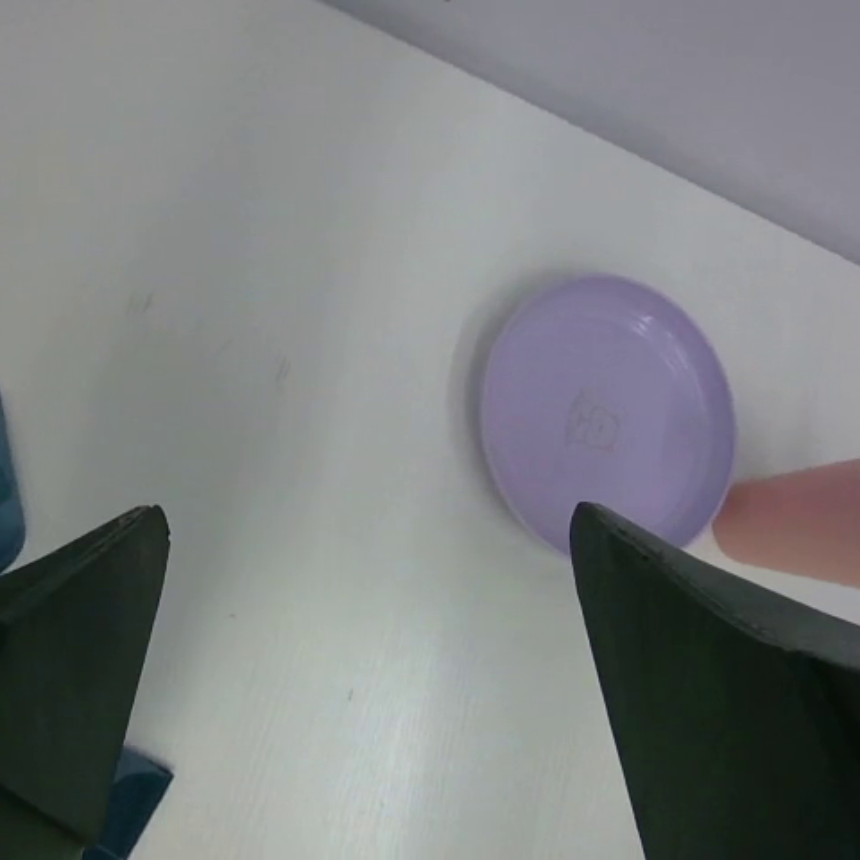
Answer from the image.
How far forward is the lilac plate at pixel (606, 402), measured from the fingertips along where the gripper points?
(A) 0.118 m
(B) 0.252 m
Answer:
B
Left of the end effector or right of it, where's the lilac plate?
(A) left
(B) right
Answer:
B
